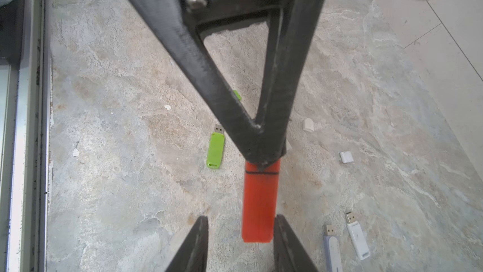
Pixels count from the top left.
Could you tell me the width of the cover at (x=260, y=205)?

1.7 centimeters.

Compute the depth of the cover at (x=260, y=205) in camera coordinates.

9.6 centimeters.

